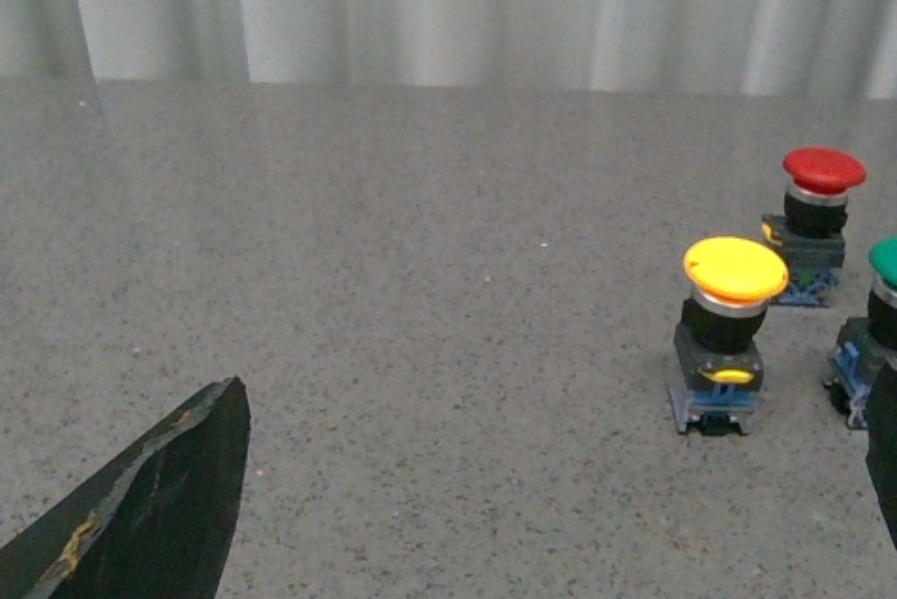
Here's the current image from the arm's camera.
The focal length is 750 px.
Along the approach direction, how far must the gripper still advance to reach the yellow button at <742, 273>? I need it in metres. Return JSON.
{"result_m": 0.155}
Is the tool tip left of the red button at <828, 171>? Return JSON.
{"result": true}
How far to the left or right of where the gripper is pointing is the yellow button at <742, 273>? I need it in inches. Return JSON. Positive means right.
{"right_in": 3.5}
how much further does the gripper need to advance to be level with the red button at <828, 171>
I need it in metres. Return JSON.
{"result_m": 0.242}
